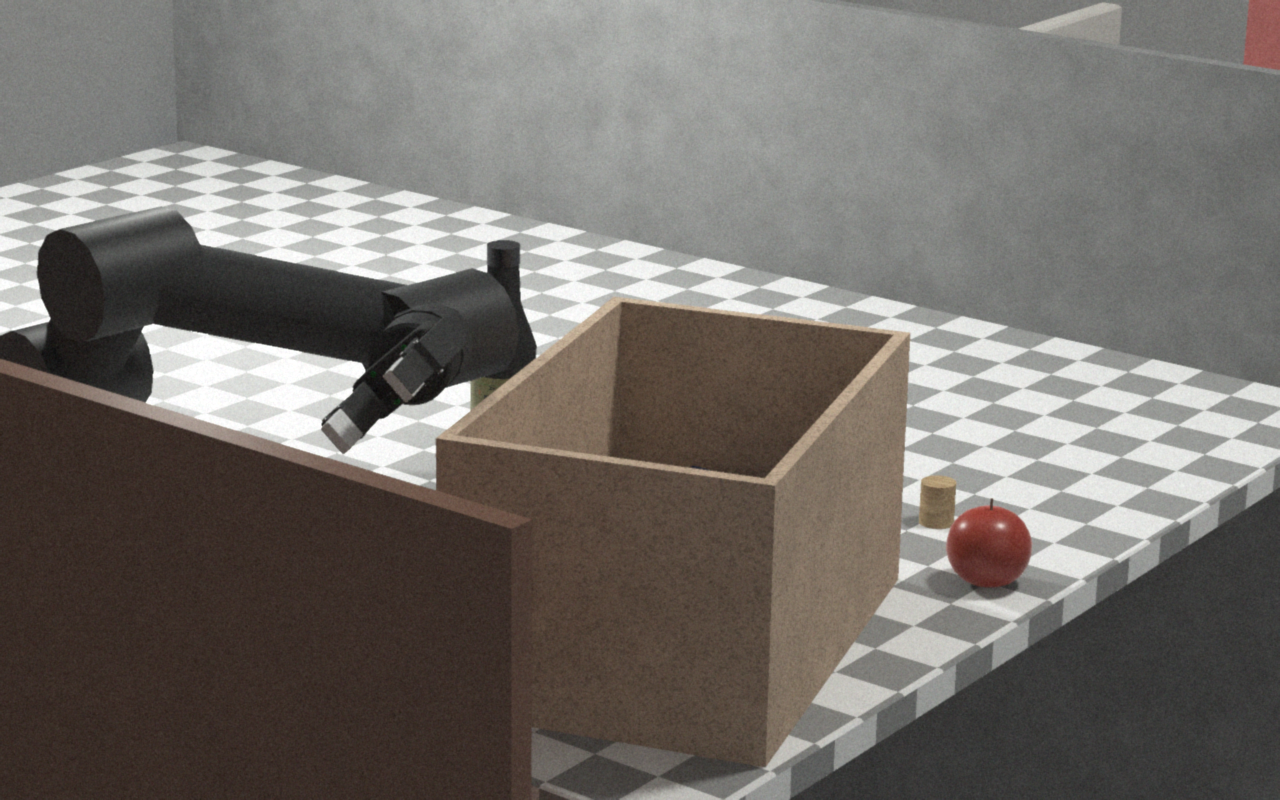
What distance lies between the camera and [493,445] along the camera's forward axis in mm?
2088

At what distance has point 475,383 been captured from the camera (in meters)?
2.57

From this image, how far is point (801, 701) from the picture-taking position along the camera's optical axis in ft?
7.11

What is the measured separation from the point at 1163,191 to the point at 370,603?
1.36m

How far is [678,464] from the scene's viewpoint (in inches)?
96.65

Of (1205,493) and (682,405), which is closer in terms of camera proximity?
(682,405)

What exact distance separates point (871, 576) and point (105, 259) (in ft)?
2.19

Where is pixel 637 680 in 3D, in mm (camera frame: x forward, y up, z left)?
(2106, -206, 2)

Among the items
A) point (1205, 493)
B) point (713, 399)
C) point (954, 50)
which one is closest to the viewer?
point (713, 399)

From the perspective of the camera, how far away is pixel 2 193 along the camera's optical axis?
355.1 centimetres

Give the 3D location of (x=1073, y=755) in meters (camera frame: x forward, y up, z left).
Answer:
(3.195, -0.396, -0.483)

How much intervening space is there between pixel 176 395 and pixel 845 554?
876 millimetres

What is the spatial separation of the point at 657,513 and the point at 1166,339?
1.08 metres

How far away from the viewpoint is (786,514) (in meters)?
2.06

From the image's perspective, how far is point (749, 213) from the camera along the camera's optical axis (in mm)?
3276

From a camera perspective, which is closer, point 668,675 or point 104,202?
point 668,675

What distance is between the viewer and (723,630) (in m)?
2.07
